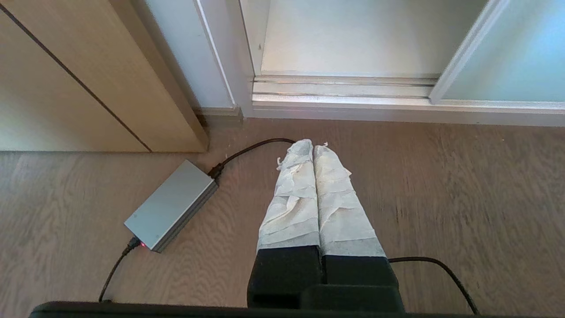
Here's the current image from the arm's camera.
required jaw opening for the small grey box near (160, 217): 4.3 inches
